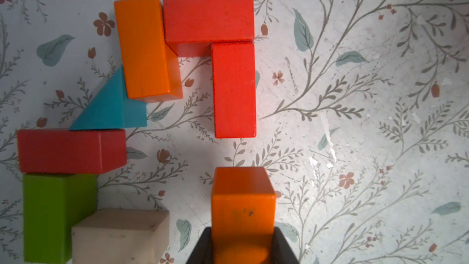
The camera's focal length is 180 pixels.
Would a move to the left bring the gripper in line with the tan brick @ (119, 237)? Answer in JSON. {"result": true}
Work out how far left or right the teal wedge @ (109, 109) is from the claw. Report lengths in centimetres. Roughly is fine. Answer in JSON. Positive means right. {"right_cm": -9}
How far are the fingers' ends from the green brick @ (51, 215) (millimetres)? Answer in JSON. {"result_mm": 136}
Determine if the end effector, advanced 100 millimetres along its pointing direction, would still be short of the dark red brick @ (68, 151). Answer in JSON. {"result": false}
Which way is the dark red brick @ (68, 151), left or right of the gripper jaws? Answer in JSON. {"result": "left"}
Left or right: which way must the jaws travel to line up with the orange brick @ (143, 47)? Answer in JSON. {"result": "left"}
